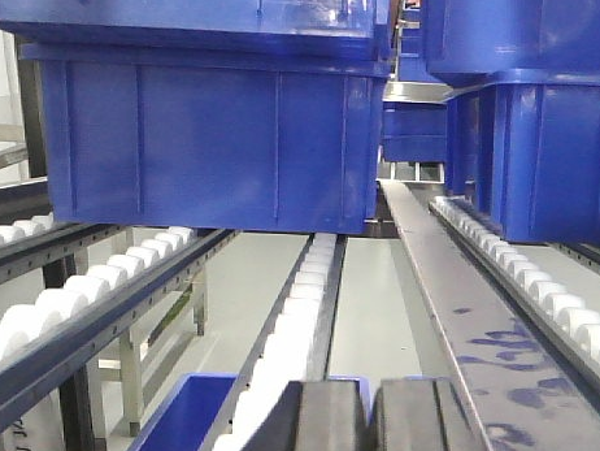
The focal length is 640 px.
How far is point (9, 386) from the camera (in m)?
0.300
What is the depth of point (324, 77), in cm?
59.4
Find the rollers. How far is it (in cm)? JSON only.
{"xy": [526, 282], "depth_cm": 45.3}
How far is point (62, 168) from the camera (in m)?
0.621
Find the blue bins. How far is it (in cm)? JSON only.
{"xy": [216, 126], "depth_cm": 61.4}
